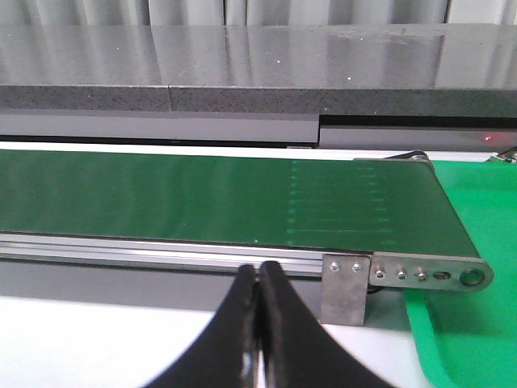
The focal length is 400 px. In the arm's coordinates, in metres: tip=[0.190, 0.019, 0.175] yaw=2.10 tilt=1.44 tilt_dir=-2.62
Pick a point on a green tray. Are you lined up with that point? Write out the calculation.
Green tray: at (464, 331)
Where the gripper would land if lowered vertically: below the picture
Offset right in the picture ≈ 0.152 m
Offset up in the picture ≈ 0.128 m
Picture right, in the arm's axes = (cos(yaw), sin(yaw)) = (cos(2.10), sin(2.10)) = (-0.505, 0.863)
Picture up, in the arm's axes = (-sin(yaw), cos(yaw)) = (-0.863, -0.505)
Move = offset right × picture right + offset up × picture up = 0.152 × (-0.505, 0.863) + 0.128 × (-0.863, -0.505) = (-0.187, 0.067) m
Target = tip + move = (0.190, 0.019) + (-0.187, 0.067) = (0.003, 0.086) m
Distance to move = √((-0.187)² + 0.067²) = 0.199 m
Lined up (within 0.02 m)? 0.199 ≥ 0.02, so no
